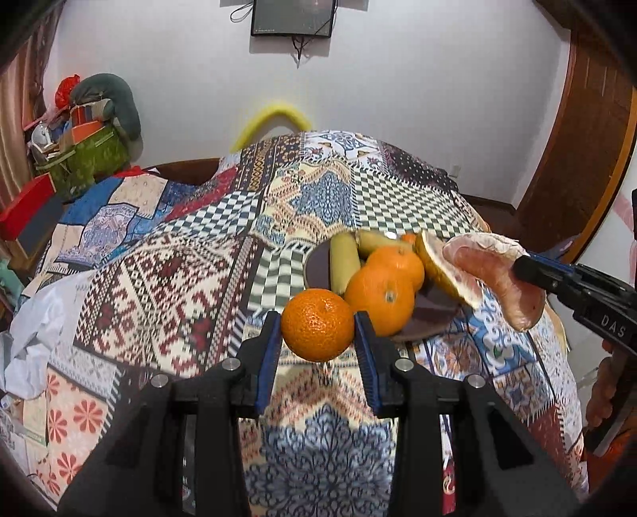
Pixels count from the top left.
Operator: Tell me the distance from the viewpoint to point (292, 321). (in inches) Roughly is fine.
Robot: 4 in
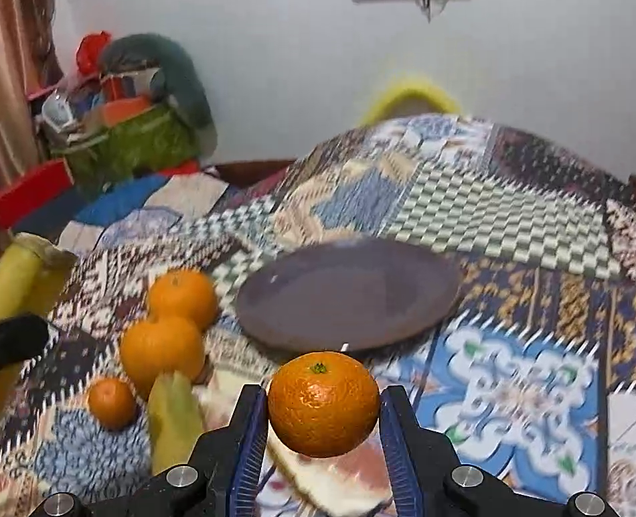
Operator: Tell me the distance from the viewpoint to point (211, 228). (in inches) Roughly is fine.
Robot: 23 in
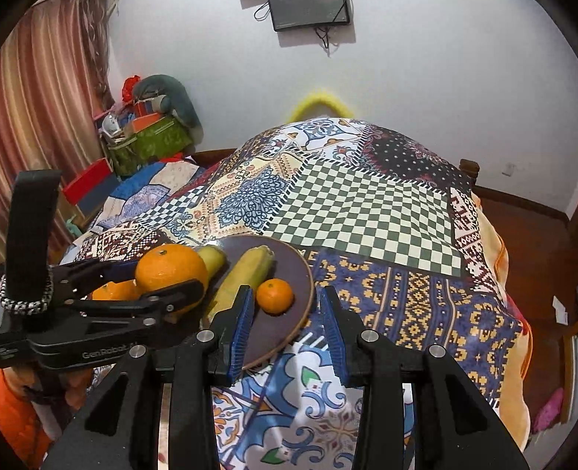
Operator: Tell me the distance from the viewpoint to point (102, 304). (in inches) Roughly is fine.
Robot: 4 in
